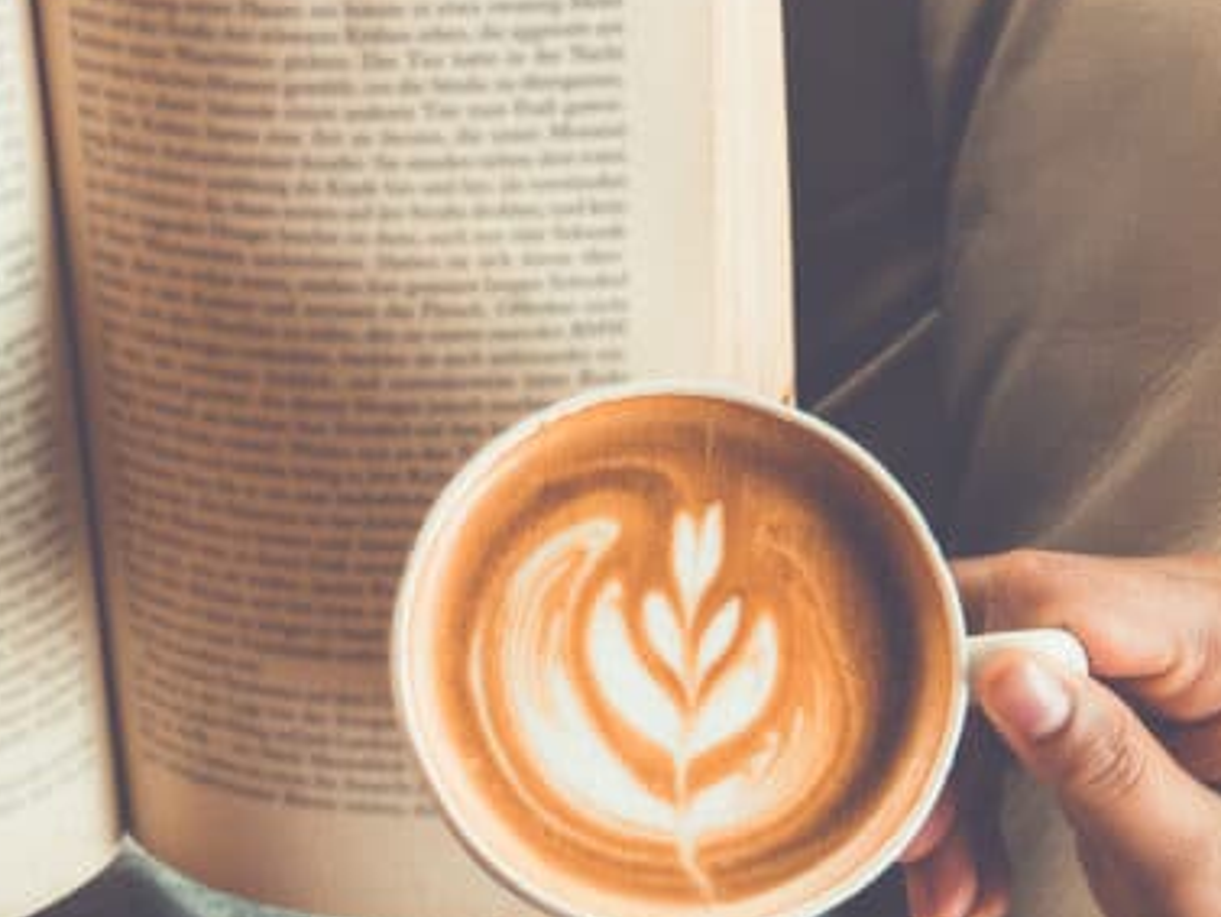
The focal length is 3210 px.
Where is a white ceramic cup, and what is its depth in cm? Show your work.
Location: (477, 789)
Edge pixels: (406, 717), (1073, 639)
Size in pixels = √((1073 − 406)² + (717 − 639)²) = 672 px
True size ≈ 10.3 cm
Depth = focal length × true size ÷ size in pixels = 3210 × 10.3 ÷ 672 = 49.2 cm
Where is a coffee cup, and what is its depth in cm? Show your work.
Location: (684, 662)
Edge pixels: (406, 584), (957, 740)
Size in pixels = √((957 − 406)² + (740 − 584)²) = 573 px
True size ≈ 9.0 cm
Depth = focal length × true size ÷ size in pixels = 3210 × 9.0 ÷ 573 = 50.4 cm
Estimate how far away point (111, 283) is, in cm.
53.2
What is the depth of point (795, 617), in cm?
50.7
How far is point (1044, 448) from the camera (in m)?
0.647
